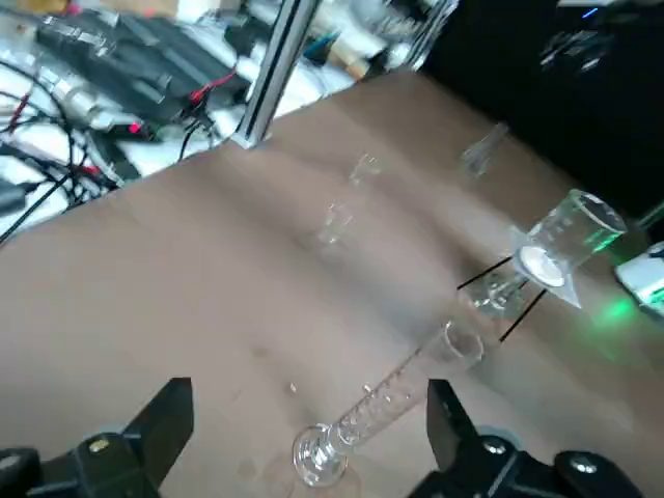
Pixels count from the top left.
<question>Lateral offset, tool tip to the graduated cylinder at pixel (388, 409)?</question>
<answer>right 4.9 centimeters</answer>
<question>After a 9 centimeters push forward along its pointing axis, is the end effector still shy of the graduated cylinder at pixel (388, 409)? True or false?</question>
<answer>true</answer>
